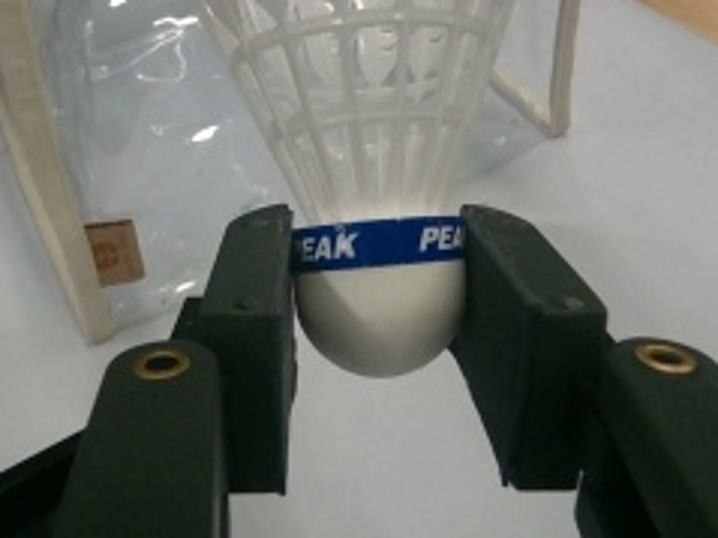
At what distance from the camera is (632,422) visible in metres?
0.066

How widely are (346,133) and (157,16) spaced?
1.166 ft

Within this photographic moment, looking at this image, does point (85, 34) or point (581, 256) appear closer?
point (581, 256)

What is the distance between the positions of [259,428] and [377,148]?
0.045m

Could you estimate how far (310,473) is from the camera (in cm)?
23.3

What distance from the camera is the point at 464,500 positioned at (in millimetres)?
226

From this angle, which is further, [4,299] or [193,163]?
[193,163]

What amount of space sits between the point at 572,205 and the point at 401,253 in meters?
0.231

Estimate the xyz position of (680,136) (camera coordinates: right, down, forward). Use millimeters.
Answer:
(159, -66, 331)

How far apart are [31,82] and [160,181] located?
140 mm

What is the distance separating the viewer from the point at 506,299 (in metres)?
0.084

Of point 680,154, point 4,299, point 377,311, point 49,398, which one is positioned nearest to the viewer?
point 377,311

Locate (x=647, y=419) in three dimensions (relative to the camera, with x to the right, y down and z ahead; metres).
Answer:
(0.028, 0.014, 0.064)

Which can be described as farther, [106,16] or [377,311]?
[106,16]

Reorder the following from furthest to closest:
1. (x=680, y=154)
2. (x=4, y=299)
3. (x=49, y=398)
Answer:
(x=680, y=154) → (x=4, y=299) → (x=49, y=398)

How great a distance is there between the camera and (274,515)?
0.736 ft

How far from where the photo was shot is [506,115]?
34.5 cm

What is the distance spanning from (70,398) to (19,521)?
0.680 feet

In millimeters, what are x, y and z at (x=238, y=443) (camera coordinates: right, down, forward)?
(-15, 21, 79)

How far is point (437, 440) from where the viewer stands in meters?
0.240

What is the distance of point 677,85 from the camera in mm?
353

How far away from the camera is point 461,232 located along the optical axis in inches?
3.89

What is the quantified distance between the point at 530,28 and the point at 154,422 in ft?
1.233
